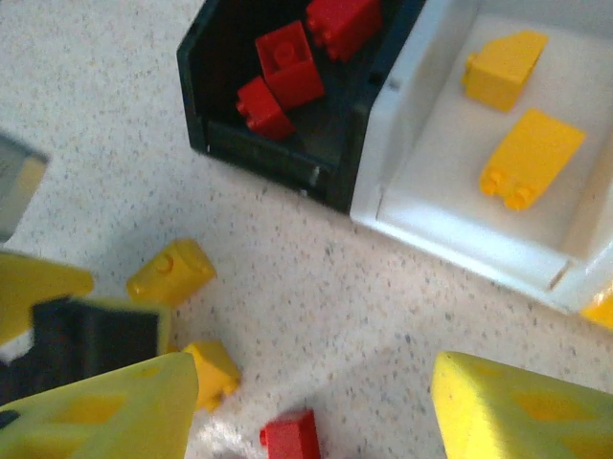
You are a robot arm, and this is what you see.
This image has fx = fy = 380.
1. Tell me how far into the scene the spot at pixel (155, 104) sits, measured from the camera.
Looks like 0.311 meters.
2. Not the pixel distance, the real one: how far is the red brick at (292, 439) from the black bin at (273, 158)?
Around 0.156 meters.
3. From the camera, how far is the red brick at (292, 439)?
I'd estimate 0.194 meters.
